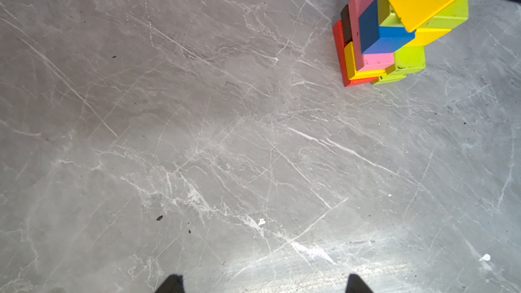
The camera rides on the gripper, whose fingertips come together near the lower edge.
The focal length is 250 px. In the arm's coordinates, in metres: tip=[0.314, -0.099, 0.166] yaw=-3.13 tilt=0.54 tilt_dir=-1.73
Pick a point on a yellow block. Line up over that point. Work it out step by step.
Yellow block: at (354, 75)
Spot straight below the gripper: (245, 213)
Error right in the picture ≈ 0.101 m
Error up in the picture ≈ 0.123 m
Picture right, in the arm's axes = (cos(yaw), sin(yaw)) = (cos(-3.13), sin(-3.13)) = (-1.000, -0.012)
Picture up, in the arm's axes = (-sin(yaw), cos(yaw)) = (0.012, -1.000)
Move = error right × picture right + error up × picture up = 0.101 × (-1.000, -0.012) + 0.123 × (0.012, -1.000) = (-0.100, -0.124) m
Target = tip + move = (0.314, -0.099) + (-0.100, -0.124) = (0.214, -0.223) m
Length of the move = √((-0.100)² + (-0.124)²) = 0.159 m
Lined up before the move (within 0.02 m)? 0.159 ≥ 0.02, so no
